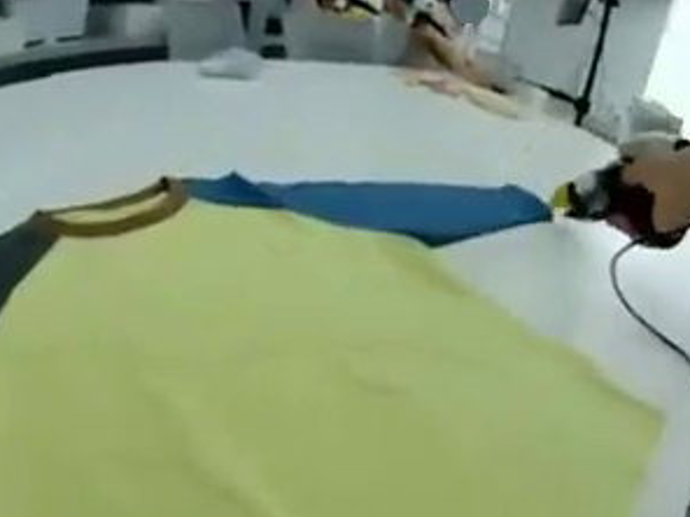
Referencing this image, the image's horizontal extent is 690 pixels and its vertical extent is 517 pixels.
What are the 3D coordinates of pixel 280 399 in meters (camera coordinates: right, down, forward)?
(-0.032, 0.069, 0.237)

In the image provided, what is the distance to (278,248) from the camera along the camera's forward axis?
36.4 centimetres

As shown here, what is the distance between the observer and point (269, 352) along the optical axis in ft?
0.866

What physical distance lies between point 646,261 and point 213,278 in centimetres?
56.1

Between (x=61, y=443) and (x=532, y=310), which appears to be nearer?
(x=61, y=443)

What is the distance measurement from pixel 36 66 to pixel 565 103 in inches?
97.14

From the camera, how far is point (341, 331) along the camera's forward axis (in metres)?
0.294

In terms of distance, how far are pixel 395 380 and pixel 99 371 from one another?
159mm

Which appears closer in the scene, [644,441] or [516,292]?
[644,441]

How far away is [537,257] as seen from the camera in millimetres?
473

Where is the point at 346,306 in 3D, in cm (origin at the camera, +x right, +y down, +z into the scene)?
(0.1, 3.1, 31.9)

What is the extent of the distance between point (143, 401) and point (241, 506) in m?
0.073

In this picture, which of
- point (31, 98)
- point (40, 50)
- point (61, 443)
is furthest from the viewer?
point (40, 50)

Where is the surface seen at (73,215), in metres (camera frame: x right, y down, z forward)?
(-0.211, -0.043, 0.351)

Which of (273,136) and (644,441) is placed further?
(273,136)

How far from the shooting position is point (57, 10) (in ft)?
5.973

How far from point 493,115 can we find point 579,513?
47.45 inches

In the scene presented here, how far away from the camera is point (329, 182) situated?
1.672 feet

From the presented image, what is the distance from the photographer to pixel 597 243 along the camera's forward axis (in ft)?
1.880

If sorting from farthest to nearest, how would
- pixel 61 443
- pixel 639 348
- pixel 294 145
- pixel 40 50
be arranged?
pixel 40 50 > pixel 294 145 > pixel 639 348 > pixel 61 443

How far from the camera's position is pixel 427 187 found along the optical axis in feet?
1.861

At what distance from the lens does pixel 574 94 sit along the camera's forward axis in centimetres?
197.9
